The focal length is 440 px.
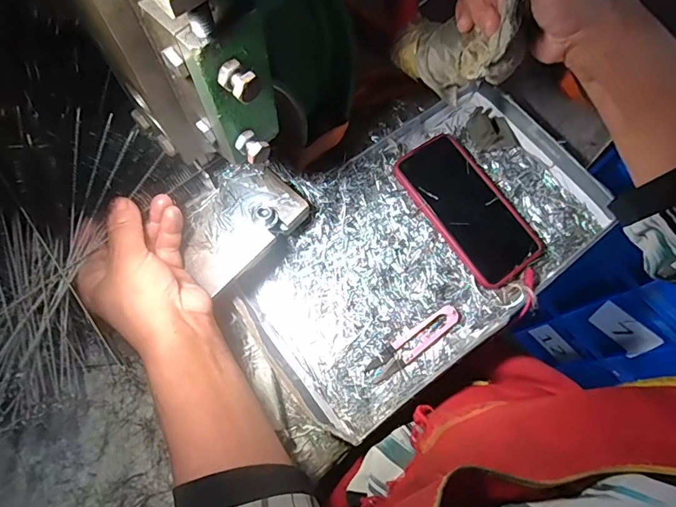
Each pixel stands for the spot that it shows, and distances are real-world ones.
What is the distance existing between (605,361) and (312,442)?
728 millimetres

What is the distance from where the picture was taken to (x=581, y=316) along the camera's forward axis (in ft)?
2.770

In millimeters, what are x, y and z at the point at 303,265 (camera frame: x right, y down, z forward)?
(-34, 12, 427)

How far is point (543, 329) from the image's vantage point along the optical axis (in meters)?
1.005

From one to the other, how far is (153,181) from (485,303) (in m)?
0.319

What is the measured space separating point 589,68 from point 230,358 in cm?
29.9

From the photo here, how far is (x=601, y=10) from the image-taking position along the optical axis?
24.1 centimetres

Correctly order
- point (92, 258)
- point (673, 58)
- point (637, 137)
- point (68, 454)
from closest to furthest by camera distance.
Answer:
point (673, 58) → point (637, 137) → point (92, 258) → point (68, 454)

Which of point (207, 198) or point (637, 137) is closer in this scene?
point (637, 137)

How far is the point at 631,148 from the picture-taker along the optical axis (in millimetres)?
297

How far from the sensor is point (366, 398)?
15.61 inches

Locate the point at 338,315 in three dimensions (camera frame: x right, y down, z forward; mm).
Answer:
(1, 59, 418)

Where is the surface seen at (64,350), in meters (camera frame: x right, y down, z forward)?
(-0.245, 0.087, 0.394)

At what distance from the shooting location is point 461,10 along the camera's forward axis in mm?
291

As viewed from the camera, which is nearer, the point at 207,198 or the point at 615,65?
the point at 615,65

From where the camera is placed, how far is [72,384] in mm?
393

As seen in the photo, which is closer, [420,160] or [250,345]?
[250,345]

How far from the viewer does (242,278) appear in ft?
1.379

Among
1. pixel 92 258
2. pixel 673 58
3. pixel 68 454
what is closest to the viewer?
pixel 673 58

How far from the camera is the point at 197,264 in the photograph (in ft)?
1.182

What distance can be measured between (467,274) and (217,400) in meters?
0.268

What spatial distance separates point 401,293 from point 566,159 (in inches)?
8.93

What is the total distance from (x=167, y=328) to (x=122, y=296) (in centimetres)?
3.7
